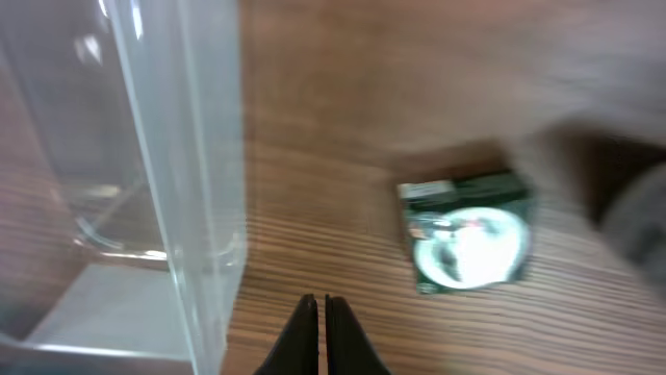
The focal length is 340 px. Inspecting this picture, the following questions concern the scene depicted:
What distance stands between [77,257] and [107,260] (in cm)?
2.0

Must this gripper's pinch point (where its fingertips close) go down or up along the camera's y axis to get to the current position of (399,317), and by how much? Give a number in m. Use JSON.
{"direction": "down", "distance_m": 0.063}

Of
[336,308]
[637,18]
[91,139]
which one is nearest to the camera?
[336,308]

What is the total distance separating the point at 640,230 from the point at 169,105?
24.6 centimetres

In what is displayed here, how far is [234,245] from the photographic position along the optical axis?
0.709ft

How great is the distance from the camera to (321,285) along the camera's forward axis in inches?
9.34

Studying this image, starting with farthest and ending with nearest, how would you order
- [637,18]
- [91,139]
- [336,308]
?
[91,139]
[637,18]
[336,308]

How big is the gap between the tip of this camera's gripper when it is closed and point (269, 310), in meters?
0.175

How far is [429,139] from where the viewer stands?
0.578ft

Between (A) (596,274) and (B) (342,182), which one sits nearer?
(B) (342,182)

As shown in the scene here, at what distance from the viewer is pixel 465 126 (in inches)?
6.78

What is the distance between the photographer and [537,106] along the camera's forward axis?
0.166m

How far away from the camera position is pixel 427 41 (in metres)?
0.151

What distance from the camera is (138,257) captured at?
227 mm

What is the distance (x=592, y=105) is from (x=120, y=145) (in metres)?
0.245

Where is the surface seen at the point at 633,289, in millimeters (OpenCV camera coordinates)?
(209, 71, 231)

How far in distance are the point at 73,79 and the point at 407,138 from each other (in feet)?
0.555

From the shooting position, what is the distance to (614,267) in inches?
8.70

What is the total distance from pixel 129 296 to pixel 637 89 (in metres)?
0.312

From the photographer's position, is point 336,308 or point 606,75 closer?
point 336,308

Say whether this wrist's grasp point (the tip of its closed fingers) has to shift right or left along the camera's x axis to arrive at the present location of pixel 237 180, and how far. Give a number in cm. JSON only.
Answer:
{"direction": "left", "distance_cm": 5.2}

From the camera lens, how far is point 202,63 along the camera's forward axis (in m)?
0.156

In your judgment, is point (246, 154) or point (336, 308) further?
point (246, 154)

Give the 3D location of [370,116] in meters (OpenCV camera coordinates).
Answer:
(0.021, -0.035, 0.171)

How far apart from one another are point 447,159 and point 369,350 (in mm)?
140

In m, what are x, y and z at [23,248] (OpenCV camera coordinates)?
(-0.207, 0.042, 0.225)

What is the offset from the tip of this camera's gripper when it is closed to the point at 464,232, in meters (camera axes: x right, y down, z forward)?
(0.070, -0.011, 0.080)
